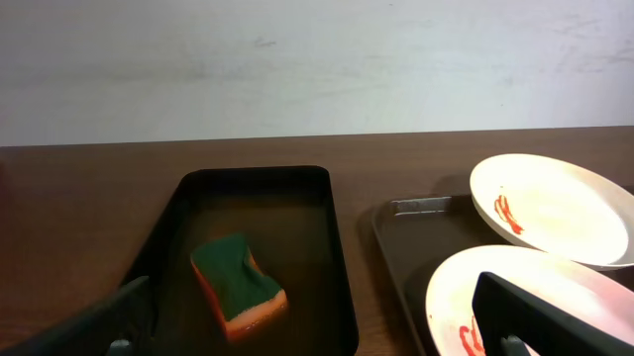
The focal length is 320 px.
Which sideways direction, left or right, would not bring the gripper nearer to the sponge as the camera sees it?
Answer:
right
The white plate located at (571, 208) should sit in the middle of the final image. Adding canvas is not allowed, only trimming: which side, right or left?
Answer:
left
